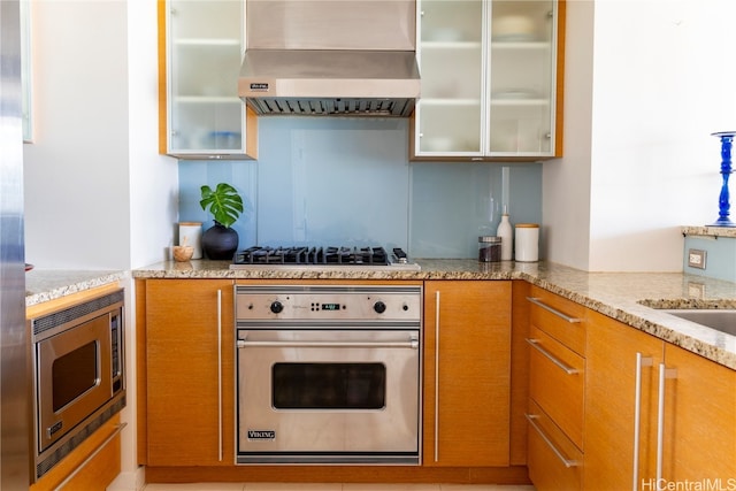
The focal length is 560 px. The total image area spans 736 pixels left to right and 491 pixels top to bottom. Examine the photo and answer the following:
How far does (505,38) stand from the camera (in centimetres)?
260

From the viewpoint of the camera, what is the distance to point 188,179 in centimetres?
292

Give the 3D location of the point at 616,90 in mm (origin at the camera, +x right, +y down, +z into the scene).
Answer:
(1022, -637, 2297)

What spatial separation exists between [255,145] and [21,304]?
6.49 feet

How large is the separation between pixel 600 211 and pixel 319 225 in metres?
1.36

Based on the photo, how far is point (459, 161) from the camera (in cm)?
287

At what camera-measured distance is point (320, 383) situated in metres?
2.32

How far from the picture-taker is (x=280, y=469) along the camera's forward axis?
238 cm

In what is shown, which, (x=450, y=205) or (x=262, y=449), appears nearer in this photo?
(x=262, y=449)

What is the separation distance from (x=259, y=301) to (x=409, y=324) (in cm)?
62

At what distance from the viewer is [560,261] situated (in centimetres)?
265

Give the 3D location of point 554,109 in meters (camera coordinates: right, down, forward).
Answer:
(0.87, -0.63, 2.60)

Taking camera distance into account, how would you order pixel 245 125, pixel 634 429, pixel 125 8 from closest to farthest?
pixel 634 429
pixel 125 8
pixel 245 125

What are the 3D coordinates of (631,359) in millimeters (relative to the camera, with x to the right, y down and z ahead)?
(664, 286, 1408)

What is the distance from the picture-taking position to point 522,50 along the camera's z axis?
8.52 feet

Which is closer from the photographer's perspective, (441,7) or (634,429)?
(634,429)

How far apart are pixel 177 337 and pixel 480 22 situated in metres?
1.95

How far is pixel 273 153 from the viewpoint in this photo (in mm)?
2904

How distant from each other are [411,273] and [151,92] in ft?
4.62

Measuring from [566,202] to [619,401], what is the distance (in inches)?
51.3

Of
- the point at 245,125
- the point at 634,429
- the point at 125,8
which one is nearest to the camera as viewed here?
the point at 634,429

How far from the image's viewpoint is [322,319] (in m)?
2.29
